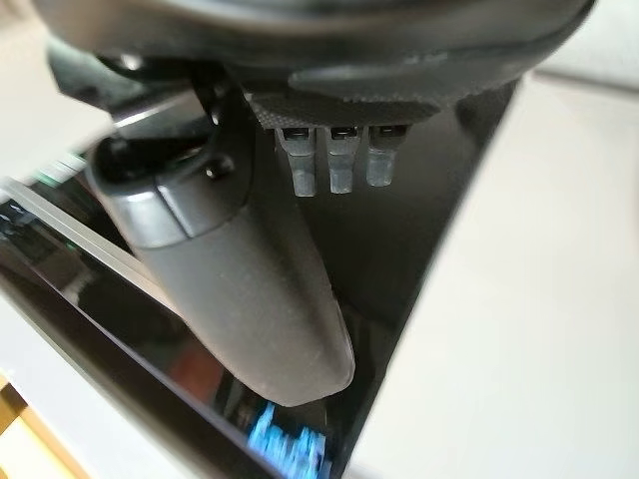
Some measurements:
Of pixel 228,264 and pixel 269,368, the one sitting further away is pixel 269,368.
Measured point to point, pixel 296,390 and pixel 317,113 are 0.082 metres apart.
The camera depth at pixel 296,390 is 0.098 metres.
The real-world distance between pixel 228,264 and pixel 331,360 is approximately 0.050 metres.
The estimated depth of pixel 300,305 from the camera is 0.079 metres.
